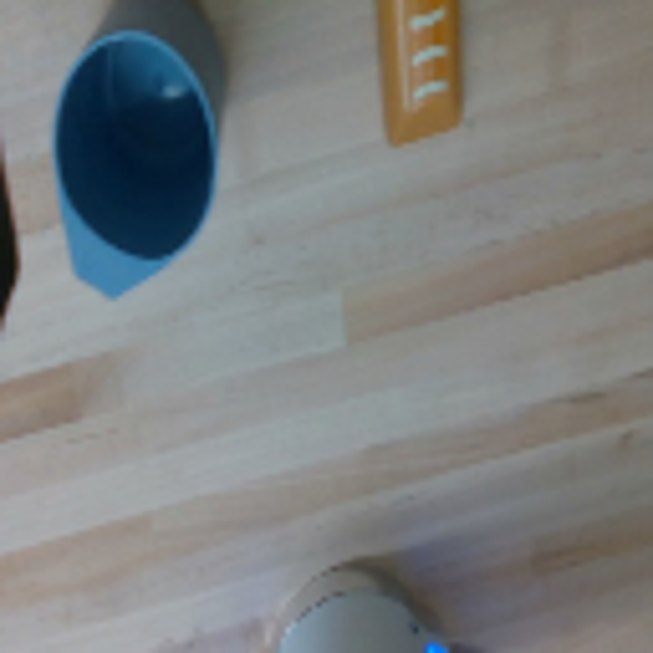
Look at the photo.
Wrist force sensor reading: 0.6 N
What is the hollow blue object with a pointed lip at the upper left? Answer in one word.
Cup
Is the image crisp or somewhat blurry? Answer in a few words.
Somewhat blurry
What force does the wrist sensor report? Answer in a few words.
0.6 N
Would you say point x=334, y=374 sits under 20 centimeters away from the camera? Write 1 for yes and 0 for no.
0
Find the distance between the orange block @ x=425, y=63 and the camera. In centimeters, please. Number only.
38.0
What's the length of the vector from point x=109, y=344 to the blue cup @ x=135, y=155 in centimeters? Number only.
10.6
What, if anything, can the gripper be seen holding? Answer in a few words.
Nothing that can be seen
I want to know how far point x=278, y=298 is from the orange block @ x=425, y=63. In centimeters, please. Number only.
15.6
